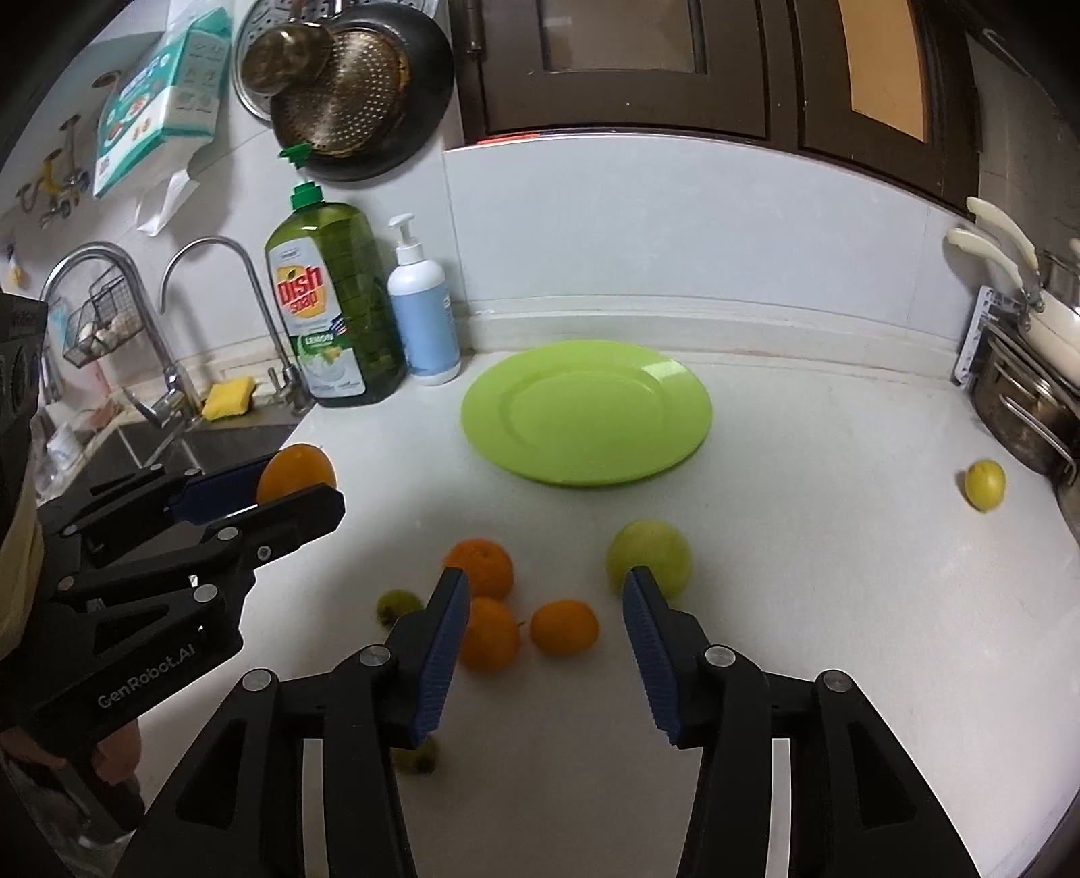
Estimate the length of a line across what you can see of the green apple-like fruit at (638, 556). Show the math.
Actual size ≈ 4.7 cm
Opposite edges: (606, 553), (690, 563)
Size in pixels = √((690 - 606)² + (563 - 553)²) = 85 px
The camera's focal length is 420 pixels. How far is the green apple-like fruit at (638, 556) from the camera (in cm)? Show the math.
Distance = focal length · actual size / size in pixels = 420 · 4.7 / 85 = 23.2 cm
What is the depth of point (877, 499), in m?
0.27
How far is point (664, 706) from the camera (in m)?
0.07
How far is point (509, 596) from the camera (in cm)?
24.7
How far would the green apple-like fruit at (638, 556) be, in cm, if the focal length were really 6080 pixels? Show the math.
Distance = focal length · actual size / size in pixels = 6080 · 4.7 / 85 = 336.2 cm
